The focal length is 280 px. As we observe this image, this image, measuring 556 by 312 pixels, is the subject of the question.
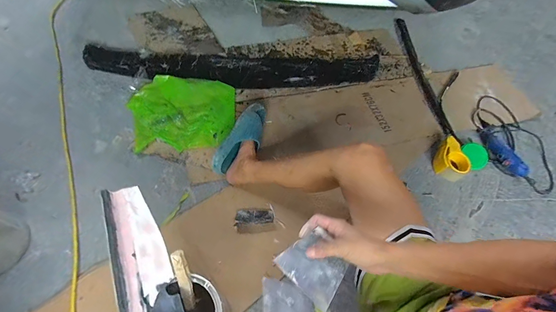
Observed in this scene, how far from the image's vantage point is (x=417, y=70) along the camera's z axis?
3.944ft

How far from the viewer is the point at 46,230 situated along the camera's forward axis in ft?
2.586

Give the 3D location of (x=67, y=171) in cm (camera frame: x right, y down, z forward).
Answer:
(-67.3, 5.0, 88.8)

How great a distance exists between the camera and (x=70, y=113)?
39.41 inches

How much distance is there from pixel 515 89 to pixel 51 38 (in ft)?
6.621

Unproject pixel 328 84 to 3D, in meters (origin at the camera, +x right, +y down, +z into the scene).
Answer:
(0.208, -0.296, 1.147)

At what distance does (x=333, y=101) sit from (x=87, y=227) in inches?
36.04

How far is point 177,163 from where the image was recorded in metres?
0.912

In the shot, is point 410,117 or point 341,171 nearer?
point 341,171

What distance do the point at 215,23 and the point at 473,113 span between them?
3.855 feet

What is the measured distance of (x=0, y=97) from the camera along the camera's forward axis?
1028mm

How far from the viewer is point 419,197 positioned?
900 millimetres

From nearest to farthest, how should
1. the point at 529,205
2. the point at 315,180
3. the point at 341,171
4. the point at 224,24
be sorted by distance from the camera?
the point at 341,171
the point at 315,180
the point at 529,205
the point at 224,24

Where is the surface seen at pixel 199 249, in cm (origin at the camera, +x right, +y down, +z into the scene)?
(-22.1, 26.4, 78.4)

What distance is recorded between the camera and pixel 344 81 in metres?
1.156

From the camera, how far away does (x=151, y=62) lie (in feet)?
3.712

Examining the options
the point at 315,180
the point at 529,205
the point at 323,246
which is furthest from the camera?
the point at 529,205

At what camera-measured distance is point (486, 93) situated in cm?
117.8

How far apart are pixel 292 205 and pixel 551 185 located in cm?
88.0

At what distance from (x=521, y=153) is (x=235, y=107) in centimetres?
104.3

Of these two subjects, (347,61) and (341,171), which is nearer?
(341,171)

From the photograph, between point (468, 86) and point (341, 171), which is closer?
point (341, 171)

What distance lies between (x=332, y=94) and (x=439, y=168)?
18.42 inches
